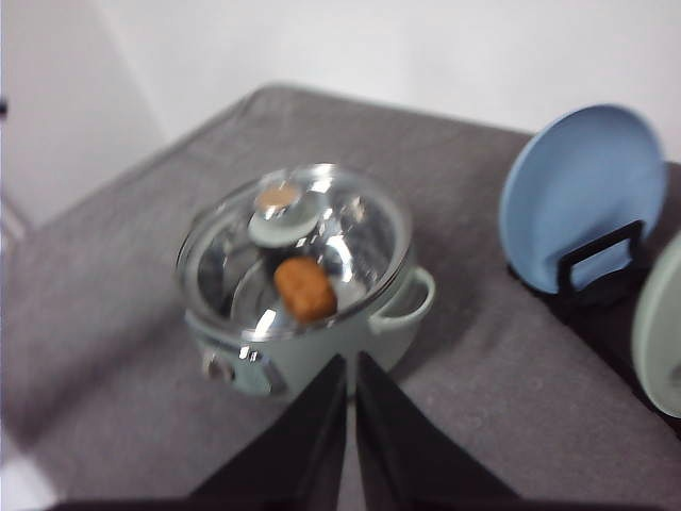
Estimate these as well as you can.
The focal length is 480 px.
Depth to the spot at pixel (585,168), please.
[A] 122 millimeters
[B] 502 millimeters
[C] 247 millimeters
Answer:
B
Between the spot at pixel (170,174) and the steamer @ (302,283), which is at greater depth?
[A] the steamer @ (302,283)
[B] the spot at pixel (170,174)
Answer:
B
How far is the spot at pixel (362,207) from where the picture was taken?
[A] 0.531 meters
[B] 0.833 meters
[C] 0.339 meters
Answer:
A
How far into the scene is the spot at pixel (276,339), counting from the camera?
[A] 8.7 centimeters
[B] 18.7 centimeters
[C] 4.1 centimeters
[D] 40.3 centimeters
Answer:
D
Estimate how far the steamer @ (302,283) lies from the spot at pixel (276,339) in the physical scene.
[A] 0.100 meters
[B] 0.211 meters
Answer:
A
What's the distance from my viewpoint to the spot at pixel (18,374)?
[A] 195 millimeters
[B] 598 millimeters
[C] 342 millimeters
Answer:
B
